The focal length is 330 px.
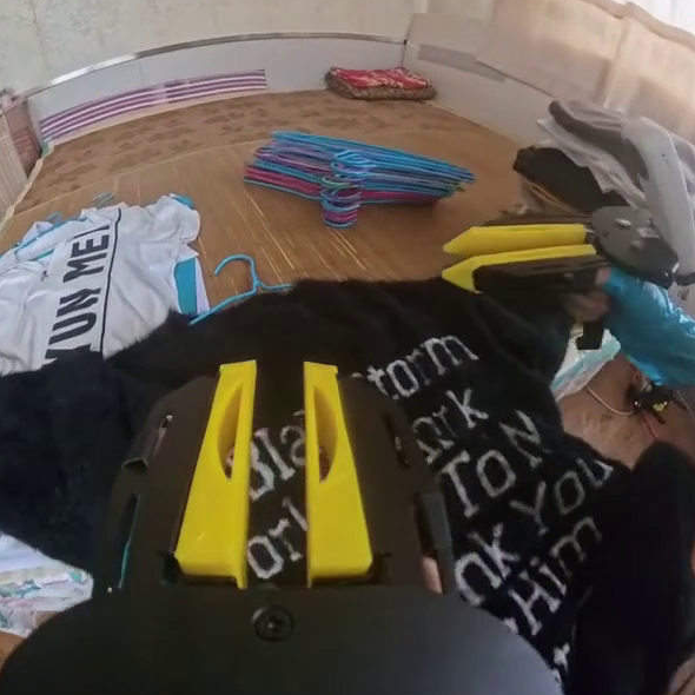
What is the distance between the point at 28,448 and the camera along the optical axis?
0.232 metres

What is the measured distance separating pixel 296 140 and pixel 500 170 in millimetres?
721

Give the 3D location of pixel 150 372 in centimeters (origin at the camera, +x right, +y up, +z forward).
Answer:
(-20.7, -2.6, 30.9)

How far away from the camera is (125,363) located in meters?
0.323

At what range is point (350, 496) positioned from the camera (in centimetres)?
7.4

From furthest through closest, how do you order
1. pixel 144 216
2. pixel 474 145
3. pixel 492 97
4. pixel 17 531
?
1. pixel 492 97
2. pixel 474 145
3. pixel 144 216
4. pixel 17 531

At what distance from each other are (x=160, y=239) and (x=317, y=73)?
1826 mm

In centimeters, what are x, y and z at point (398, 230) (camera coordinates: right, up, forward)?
(10.4, 22.6, 62.8)

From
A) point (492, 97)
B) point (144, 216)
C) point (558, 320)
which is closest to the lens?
point (558, 320)

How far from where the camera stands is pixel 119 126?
119.2 centimetres

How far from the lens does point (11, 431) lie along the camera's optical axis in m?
0.234

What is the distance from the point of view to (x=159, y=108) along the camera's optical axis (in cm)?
130.4

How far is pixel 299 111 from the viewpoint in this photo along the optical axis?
1.282m

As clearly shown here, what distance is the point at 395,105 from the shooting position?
1.497m

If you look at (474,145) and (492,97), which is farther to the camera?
(492,97)

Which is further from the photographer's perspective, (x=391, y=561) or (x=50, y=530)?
(x=50, y=530)

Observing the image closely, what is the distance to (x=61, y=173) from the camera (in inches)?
32.79

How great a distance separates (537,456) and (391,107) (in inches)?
68.72

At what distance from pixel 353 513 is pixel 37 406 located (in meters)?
0.401

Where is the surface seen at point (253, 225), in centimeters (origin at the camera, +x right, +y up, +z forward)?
(-17.2, 23.4, 59.2)

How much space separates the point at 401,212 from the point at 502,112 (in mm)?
1356

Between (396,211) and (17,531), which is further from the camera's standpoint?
(396,211)

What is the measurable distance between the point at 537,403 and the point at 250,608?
406 millimetres
